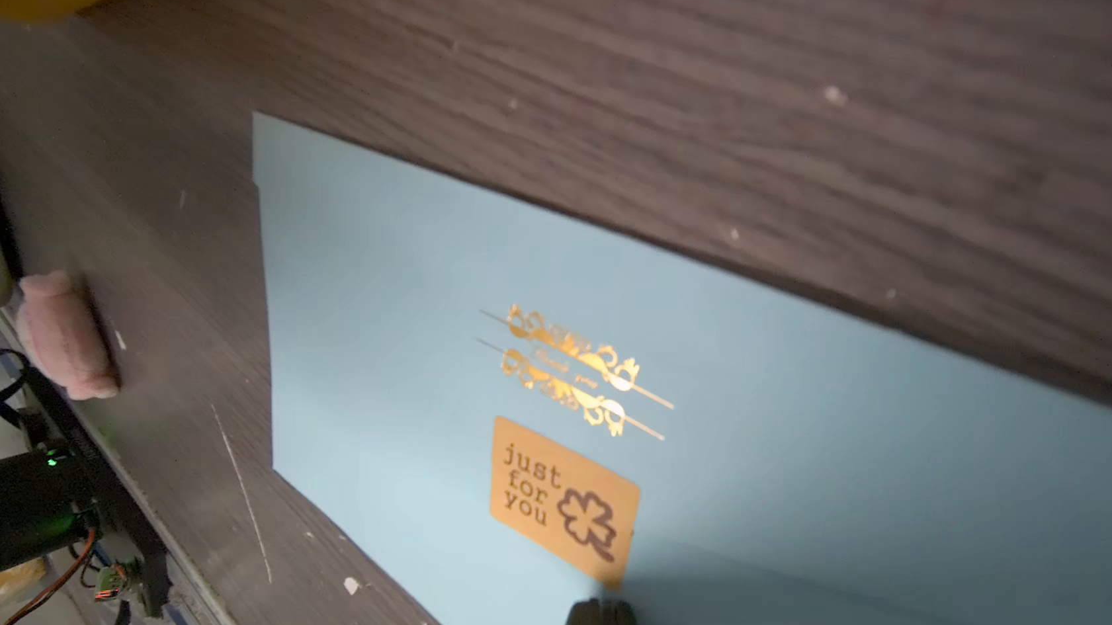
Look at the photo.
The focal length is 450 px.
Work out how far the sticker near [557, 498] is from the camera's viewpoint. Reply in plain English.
Around 9.0 centimeters.
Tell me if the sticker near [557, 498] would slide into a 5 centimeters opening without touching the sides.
Yes.
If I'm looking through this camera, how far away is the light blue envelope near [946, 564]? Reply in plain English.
Approximately 5.8 centimeters.
